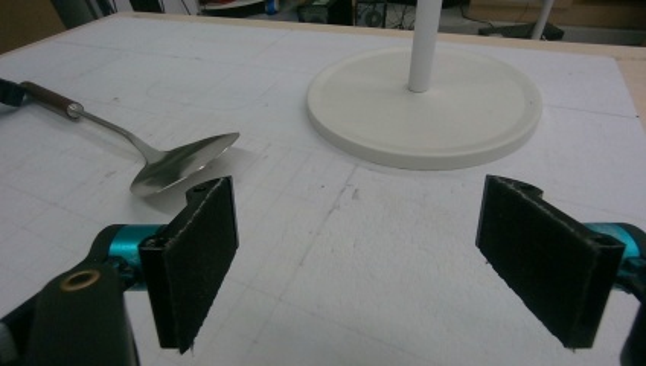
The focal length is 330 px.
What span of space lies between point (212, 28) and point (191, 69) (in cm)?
15.9

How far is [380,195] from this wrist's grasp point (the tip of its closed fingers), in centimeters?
11.8

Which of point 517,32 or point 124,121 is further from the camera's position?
point 517,32

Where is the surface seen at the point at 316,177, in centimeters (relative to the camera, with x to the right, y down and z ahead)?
(-0.5, -0.4, 24.5)

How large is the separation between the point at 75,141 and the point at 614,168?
17.48 inches

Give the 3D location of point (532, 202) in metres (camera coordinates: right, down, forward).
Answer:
(0.050, 0.005, 0.079)

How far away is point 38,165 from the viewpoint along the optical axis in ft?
0.930

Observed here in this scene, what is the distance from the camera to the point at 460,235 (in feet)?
0.649

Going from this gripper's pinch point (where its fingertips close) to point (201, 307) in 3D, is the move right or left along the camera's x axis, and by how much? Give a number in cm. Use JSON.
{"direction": "left", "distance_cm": 3.7}

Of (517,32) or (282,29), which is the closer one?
(282,29)

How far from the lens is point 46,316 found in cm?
5.0

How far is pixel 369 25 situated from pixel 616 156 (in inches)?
66.80

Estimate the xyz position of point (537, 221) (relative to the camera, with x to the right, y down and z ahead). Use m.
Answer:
(0.050, 0.009, 0.077)

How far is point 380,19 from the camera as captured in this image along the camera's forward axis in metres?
1.710

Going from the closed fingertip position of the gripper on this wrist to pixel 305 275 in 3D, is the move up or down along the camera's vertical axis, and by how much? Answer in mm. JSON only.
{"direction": "down", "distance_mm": 45}

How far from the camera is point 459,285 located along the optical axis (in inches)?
6.86

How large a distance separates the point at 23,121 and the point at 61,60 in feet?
0.602

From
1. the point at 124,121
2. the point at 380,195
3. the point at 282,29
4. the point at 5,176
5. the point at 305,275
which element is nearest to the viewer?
the point at 305,275

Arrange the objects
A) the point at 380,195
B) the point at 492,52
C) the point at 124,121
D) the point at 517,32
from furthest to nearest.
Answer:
the point at 517,32, the point at 492,52, the point at 124,121, the point at 380,195

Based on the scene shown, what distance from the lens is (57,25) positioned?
5.252 ft

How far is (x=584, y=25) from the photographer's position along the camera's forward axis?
2.021 metres

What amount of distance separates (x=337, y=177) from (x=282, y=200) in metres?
0.044

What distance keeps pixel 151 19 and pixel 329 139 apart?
53.2 cm

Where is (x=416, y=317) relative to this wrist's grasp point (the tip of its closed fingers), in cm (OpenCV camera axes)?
(3.8, 6.0, 5.1)

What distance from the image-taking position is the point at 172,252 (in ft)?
0.218

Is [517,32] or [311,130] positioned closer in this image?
[311,130]

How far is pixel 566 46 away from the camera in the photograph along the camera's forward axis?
38.6cm
